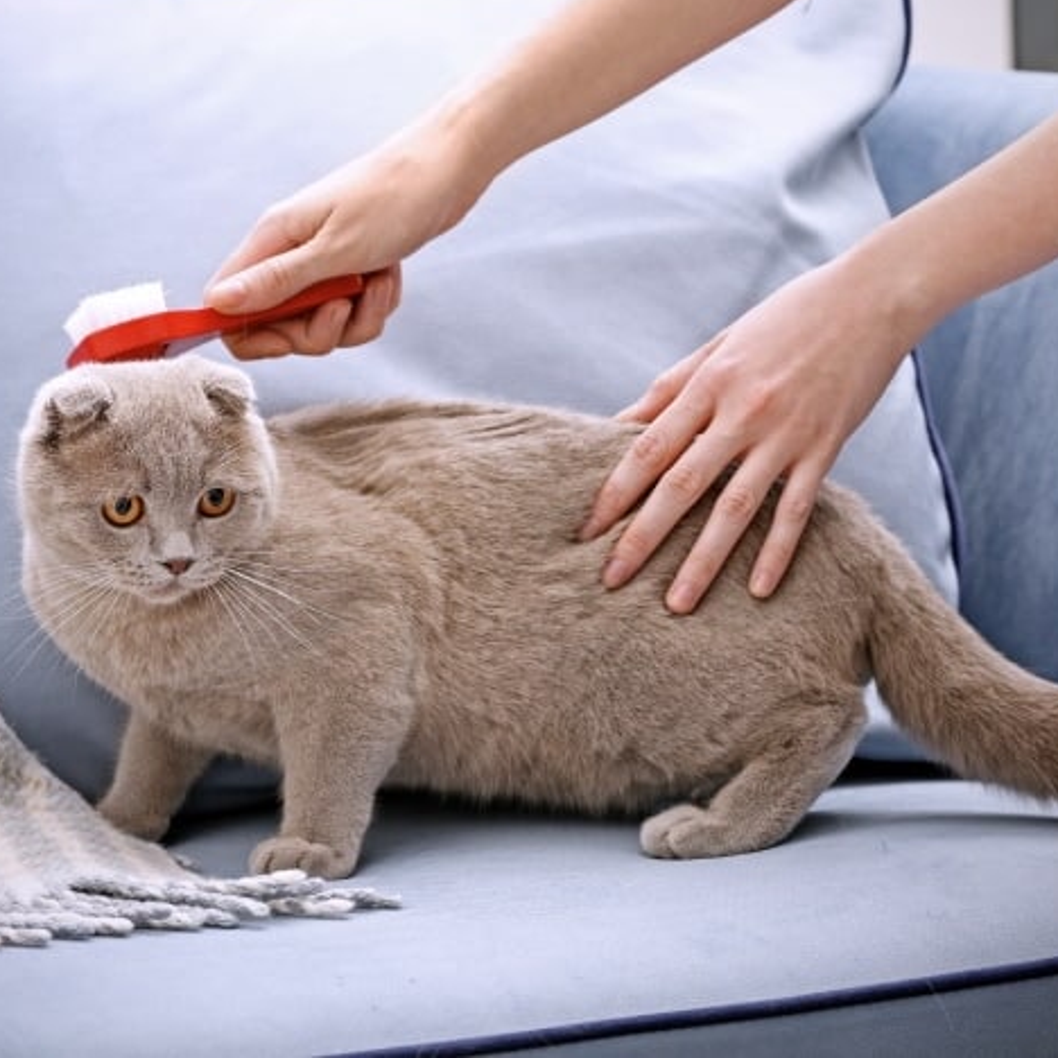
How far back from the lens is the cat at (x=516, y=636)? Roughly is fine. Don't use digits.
One hundred forty-seven centimetres.

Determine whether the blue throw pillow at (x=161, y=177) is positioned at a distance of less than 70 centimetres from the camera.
Nope.

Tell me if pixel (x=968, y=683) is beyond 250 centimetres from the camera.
Nope.

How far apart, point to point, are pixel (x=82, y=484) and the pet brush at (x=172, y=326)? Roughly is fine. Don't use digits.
Nine centimetres.

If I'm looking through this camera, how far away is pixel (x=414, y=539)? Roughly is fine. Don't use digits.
One hundred forty-nine centimetres.

